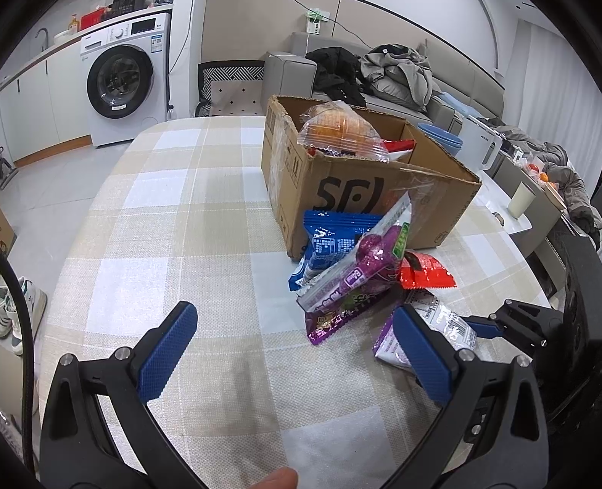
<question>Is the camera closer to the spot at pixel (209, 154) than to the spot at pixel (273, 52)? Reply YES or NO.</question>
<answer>YES.</answer>
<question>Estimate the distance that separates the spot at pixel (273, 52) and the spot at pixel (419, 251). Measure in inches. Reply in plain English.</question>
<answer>Close to 86.2 inches.</answer>
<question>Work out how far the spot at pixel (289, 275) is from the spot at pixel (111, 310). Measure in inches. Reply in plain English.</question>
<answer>About 8.4 inches apart.</answer>
